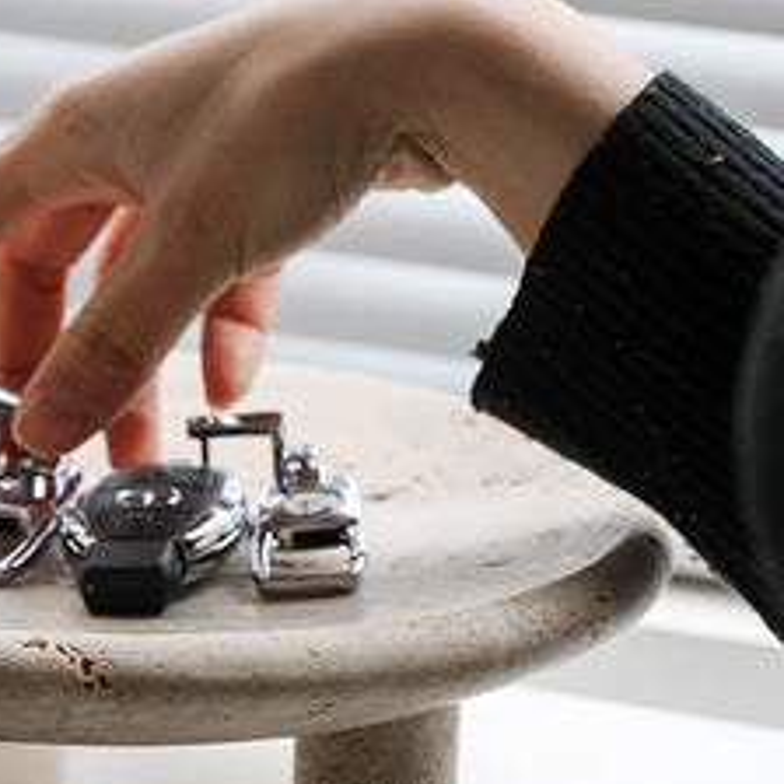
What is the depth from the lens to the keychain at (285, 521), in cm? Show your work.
Edges: (247, 410), (329, 597)
Physical size across the line of sight: about 5.2 cm
Size in pixels = sqrt((329 - 247)^2 + (597 - 410)^2) = 204 px
Focal length: about 4930 px
Depth = focal length * physical size / size in pixels = 4930 * 5.2 / 204 = 125.7 cm
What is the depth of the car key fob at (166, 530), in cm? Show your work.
Edges: (62, 523), (248, 523)
Physical size across the line of sight: about 4.8 cm
Size in pixels = 248 - 62 = 186 px
Depth = focal length * physical size / size in pixels = 4930 * 4.8 / 186 = 127.2 cm
